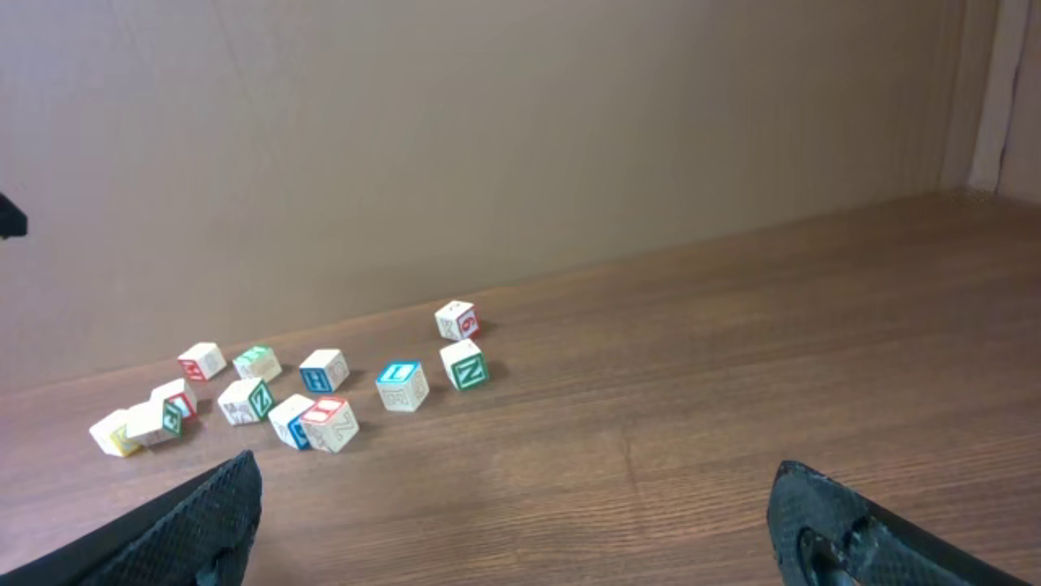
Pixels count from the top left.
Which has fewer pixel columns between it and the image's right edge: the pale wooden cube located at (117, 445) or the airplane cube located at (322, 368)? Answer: the airplane cube
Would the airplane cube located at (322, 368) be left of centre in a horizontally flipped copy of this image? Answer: no
